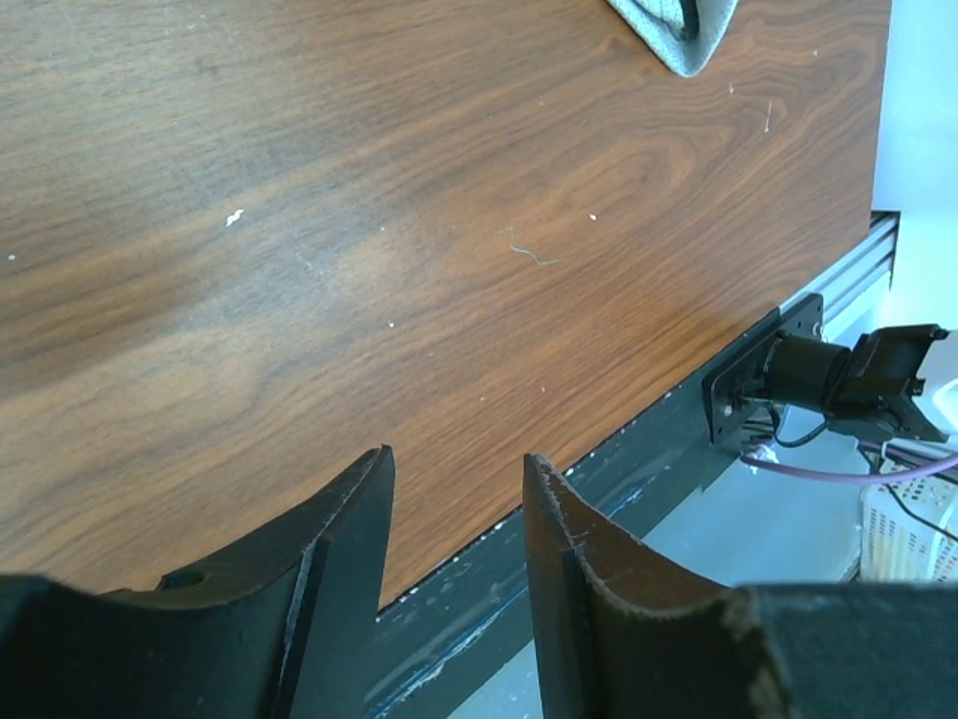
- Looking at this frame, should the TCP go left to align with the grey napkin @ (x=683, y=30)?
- nope
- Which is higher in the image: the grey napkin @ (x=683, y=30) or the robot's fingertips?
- The grey napkin @ (x=683, y=30) is higher in the image.
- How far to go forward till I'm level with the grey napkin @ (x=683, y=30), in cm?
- It's 31.4 centimeters.
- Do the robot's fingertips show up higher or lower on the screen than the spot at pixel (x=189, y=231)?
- The robot's fingertips are lower in the image.
